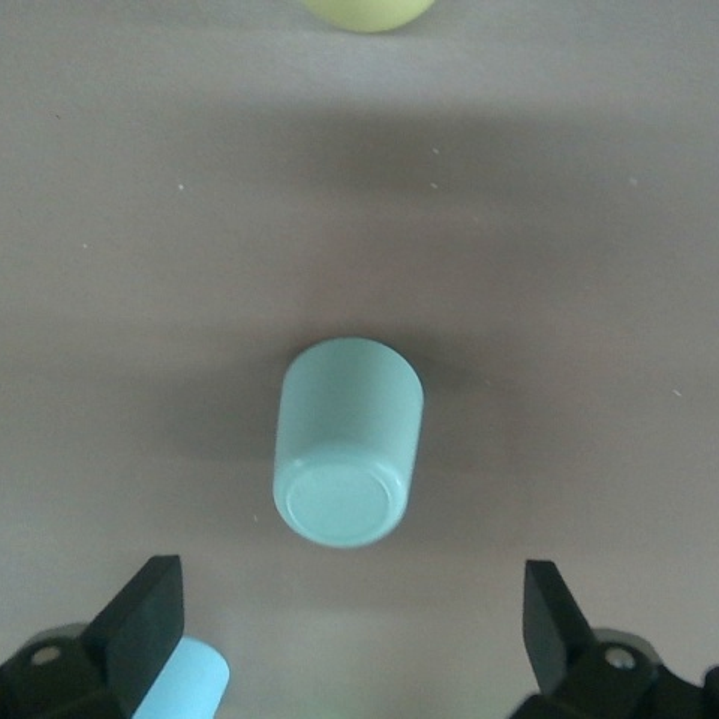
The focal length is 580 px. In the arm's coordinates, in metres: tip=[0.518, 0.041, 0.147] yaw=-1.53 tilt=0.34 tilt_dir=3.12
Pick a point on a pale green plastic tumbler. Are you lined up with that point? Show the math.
Pale green plastic tumbler: pixel (352, 396)
Where the gripper would land: (377, 367)
Gap right in the image ≈ -0.011 m
Gap up in the image ≈ -0.004 m
Image right, in the arm's axes = (cos(yaw), sin(yaw)) = (cos(-1.53), sin(-1.53)) = (0.041, -0.999)
Image up, in the arm's axes = (-sin(yaw), cos(yaw)) = (0.999, 0.041)
Move = gap right * image right + gap up * image up = -0.011 * (0.041, -0.999) + (-0.004) * (0.999, 0.041) = (-0.004, 0.011) m
Target = tip + move = (0.518, 0.041) + (-0.004, 0.011) = (0.514, 0.052) m
Distance to move = sqrt((-0.004)^2 + 0.011^2) = 0.012 m
Lined up (within 0.02 m)? 0.012 < 0.02, so yes
